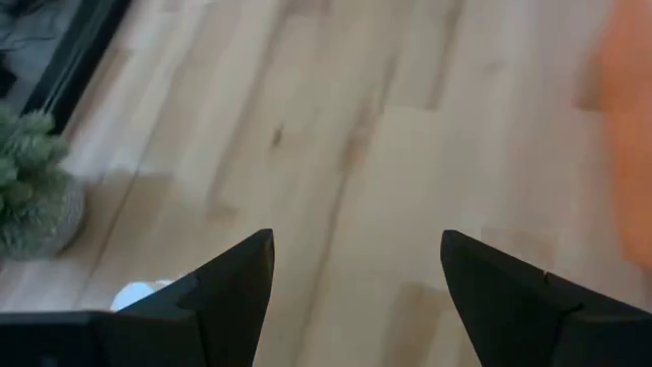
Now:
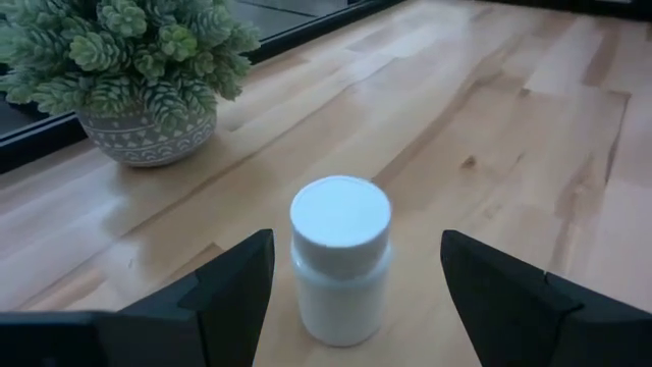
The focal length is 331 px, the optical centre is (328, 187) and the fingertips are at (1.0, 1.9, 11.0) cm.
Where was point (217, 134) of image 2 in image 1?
[90, 192]
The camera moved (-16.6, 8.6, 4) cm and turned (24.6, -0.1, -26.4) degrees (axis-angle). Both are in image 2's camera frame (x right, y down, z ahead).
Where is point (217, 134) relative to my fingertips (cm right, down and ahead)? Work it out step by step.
Same point in image 1: (90, 192)
Lens distortion: small
Corrected for the turn = (90, 192) rotated by (-24.6, 0.1, 26.4) degrees = (75, 223)
Shift in x = 75 − 217 = -142 px
Pixels from centre = 75 − 328 = -253 px
Depth = (focal length × move right − pixels from centre × move ahead) ÷ shift = (331 × (-16.6) − (-253) × 4) ÷ (-142) = (-5494.6 − (-1012)) ÷ (-142) = -4482.6 ÷ (-142) = 31.6 cm
Right of the camera = (x − centre x) × depth ÷ focal length = (217 − 328) × 31.6 ÷ 331 = -10.6 cm
Down from the camera = (y − centre y) × depth ÷ focal length = (134 − 187) × 31.6 ÷ 331 = -5.1 cm
Offset = (right, down, depth) − fingertips = (-10.6, -5.1, 31.6) − (1.0, 1.9, 11.0) = (-11.6, -7.0, 20.6) cm
Between the fingers? no
